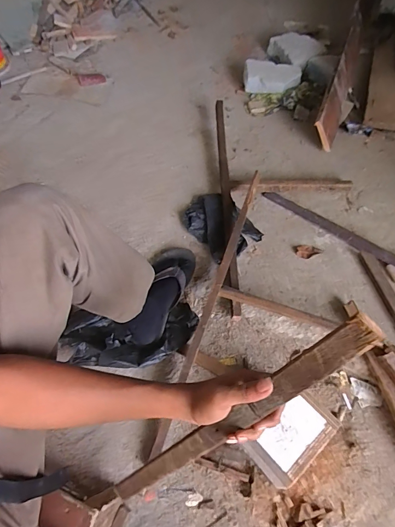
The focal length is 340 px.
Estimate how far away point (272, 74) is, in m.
1.20
